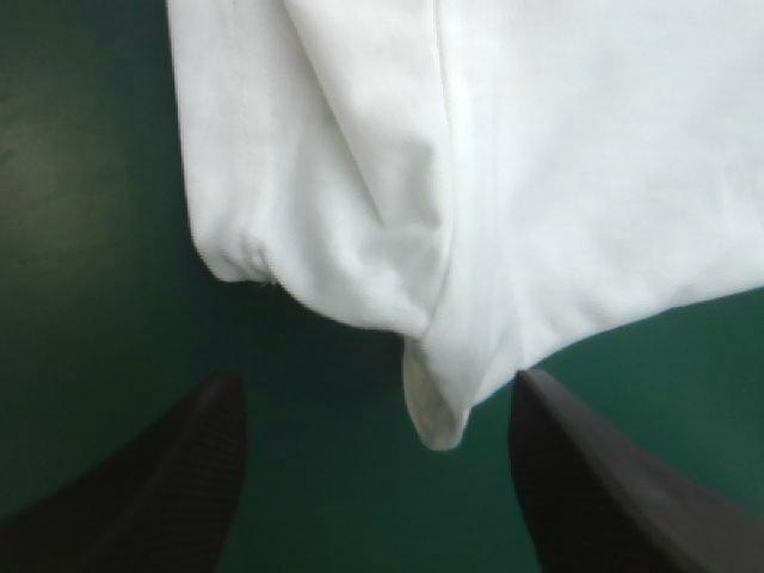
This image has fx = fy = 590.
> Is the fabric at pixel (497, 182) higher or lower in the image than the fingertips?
higher
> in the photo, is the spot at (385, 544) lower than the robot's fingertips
yes
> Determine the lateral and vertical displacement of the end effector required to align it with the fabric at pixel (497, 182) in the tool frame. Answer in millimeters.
right 30 millimeters; up 36 millimeters
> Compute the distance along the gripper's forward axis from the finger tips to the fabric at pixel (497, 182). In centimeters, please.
5 centimeters
